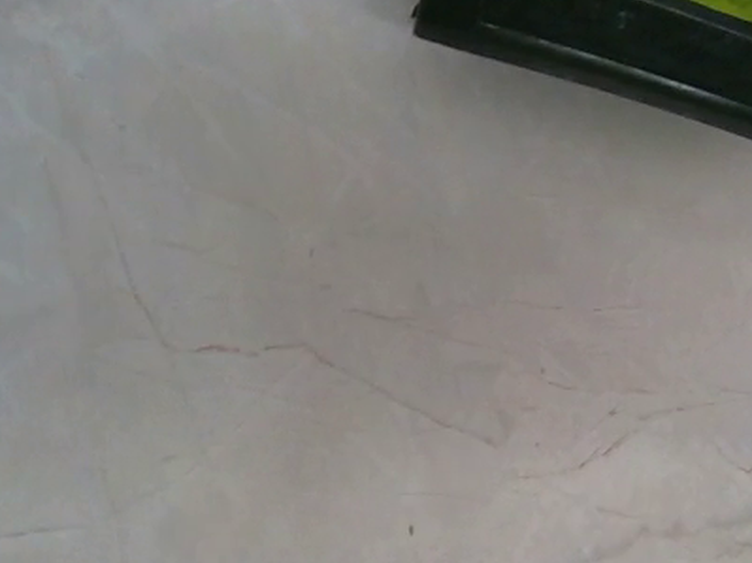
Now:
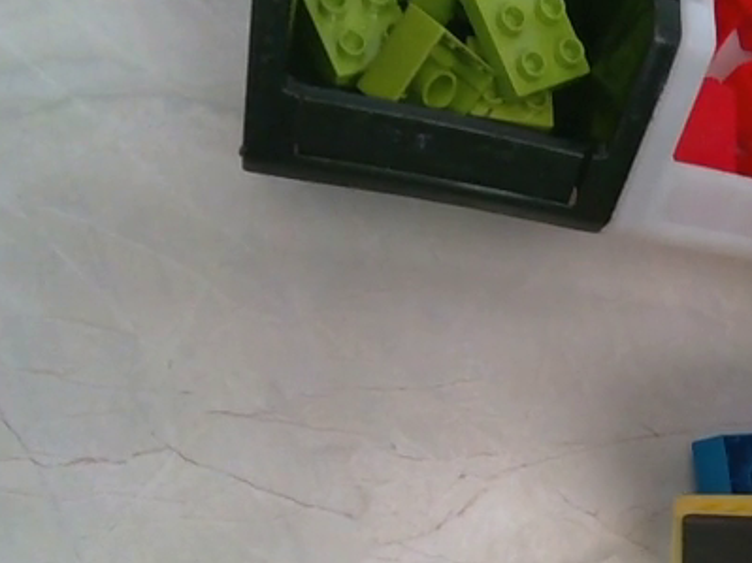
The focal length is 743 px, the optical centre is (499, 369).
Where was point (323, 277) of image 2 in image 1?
[481, 173]
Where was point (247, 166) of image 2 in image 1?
[419, 31]
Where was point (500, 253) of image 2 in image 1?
[675, 167]
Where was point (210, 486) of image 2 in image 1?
[344, 392]
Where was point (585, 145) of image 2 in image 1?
out of view
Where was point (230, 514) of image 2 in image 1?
[364, 425]
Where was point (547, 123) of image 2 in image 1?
out of view
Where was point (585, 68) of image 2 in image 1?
out of view
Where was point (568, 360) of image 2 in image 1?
[737, 297]
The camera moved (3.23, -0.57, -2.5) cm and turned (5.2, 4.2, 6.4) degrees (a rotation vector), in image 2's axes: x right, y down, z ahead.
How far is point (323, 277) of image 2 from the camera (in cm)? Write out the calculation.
Match in image 1: (481, 173)
Lens distortion: small
Corrected for the turn = (481, 173) rotated by (-5.2, -4.2, -6.4) degrees = (410, 249)
Disparity in x = 410 - 323 = 87 px
Pixels from centre = 410 - 499 = -89 px
Depth = (focal length × move right - pixels from centre × move ahead) / disparity = (743 × 3.23 - (-89) × (-2.5)) / 87 = (2399.89 - 222.5) / 87 = 2177.39 / 87 = 25.0 cm
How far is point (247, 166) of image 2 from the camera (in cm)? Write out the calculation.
Match in image 1: (419, 31)
Lens distortion: small
Corrected for the turn = (419, 31) rotated by (-5.2, -4.2, -6.4) degrees = (334, 119)
Disparity in x = 334 - 247 = 87 px
Pixels from centre = 334 - 499 = -165 px
Depth = (focal length × move right - pixels from centre × move ahead) / disparity = (743 × 3.23 - (-165) × (-2.5)) / 87 = (2399.89 - 412.5) / 87 = 1987.39 / 87 = 22.8 cm
